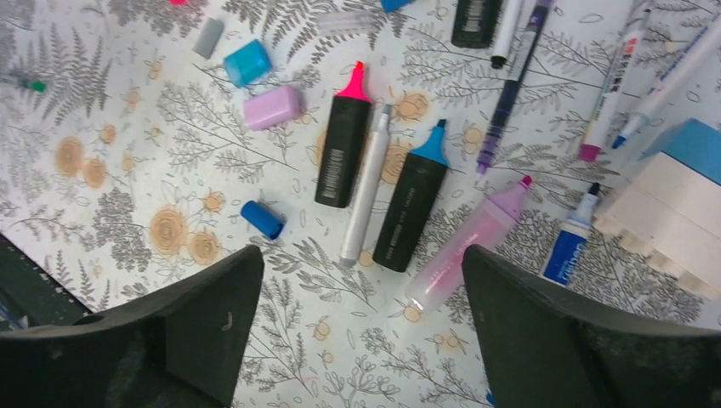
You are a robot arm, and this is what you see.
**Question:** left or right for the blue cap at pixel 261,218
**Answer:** Left!

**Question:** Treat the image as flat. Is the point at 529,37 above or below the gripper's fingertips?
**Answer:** The point at 529,37 appears above the gripper's fingertips in the image.

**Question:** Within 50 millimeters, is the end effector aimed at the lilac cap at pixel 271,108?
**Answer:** no

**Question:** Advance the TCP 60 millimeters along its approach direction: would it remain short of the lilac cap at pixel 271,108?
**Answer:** yes

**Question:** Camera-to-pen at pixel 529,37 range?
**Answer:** It's about 215 millimeters away.

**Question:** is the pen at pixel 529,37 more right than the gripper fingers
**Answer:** yes

